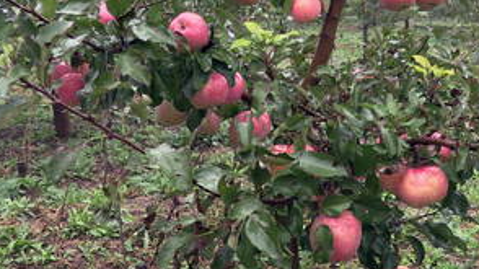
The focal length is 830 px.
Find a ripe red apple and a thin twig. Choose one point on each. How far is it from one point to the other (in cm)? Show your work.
Ripe red apple: at (341, 235), depth ≈ 121.7 cm
Thin twig: at (85, 118), depth ≈ 119.5 cm
Difference in the image plane ≈ 40.5 cm
Depth difference = 121.7 − 119.5 = 2.2 cm
Distance = √(difference in the image plane² + depth difference²) = √(40.5² + 2.2²) = 40.6 cm
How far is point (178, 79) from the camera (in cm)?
119.1
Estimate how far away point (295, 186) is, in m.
1.189
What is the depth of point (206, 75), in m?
1.181
